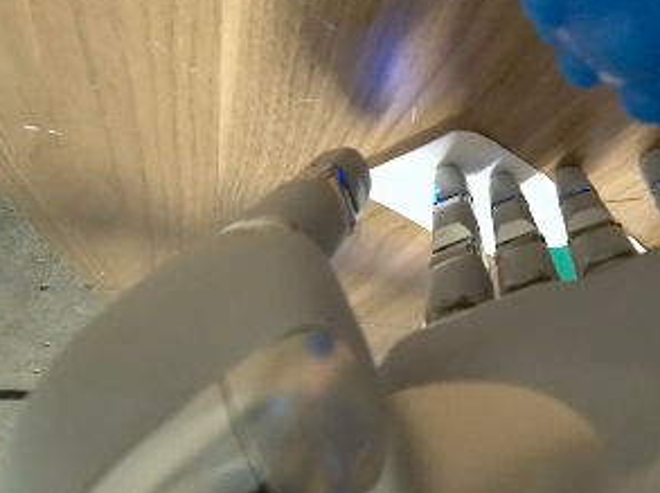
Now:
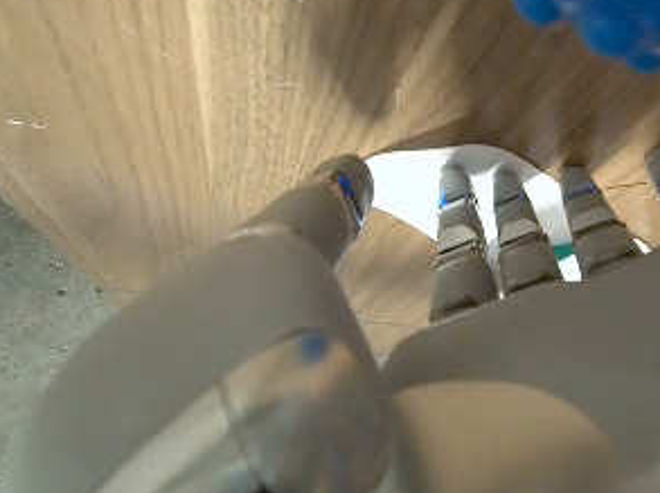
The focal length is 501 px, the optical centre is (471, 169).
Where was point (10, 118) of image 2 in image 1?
[26, 123]
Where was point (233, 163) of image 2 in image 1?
[244, 170]
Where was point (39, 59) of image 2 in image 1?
[66, 71]
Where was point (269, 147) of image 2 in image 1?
[282, 156]
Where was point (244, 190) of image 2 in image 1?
[252, 195]
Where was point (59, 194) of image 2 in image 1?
[64, 195]
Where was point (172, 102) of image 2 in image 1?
[192, 113]
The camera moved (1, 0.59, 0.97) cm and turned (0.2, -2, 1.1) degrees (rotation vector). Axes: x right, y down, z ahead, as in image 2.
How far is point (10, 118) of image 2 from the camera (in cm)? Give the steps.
Same point in image 1: (26, 123)
Lens distortion: small
Corrected for the turn = (26, 123) rotated by (-0.2, 2, -1.1) degrees = (56, 134)
Disparity in x = 56 − 10 = 46 px
Pixels from centre = 56 − 471 = -415 px
Depth = (focal length × move right − pixels from centre × move ahead) / disparity = (501 × 1 − (-415) × 0.97) / 46 = (501 − (-402.55)) / 46 = 903.55 / 46 = 19.6 cm
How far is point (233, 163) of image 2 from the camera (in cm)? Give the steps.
Same point in image 1: (244, 170)
Lens distortion: small
Corrected for the turn = (244, 170) rotated by (-0.2, 2, -1.1) degrees = (265, 176)
Disparity in x = 265 − 233 = 32 px
Pixels from centre = 265 − 471 = -206 px
Depth = (focal length × move right − pixels from centre × move ahead) / disparity = (501 × 1 − (-206) × 0.97) / 32 = (501 − (-199.82)) / 32 = 700.82 / 32 = 21.9 cm
